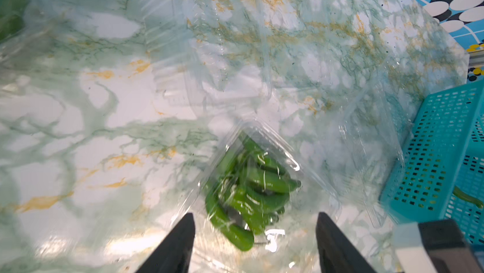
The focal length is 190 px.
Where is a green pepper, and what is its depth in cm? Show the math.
Pixel: (239, 236)
Opposite edges: (206, 197), (249, 249)
Size in pixels = √((249 − 206)² + (249 − 197)²) = 67 px
Physical size ≈ 7.9 cm
Depth = focal length × physical size ÷ size in pixels = 190 × 7.9 ÷ 67 = 22.4 cm
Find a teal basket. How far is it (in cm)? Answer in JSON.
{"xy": [461, 146], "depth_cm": 31.6}
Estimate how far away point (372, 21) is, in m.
0.370
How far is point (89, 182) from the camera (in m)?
0.186
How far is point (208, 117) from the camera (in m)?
0.235
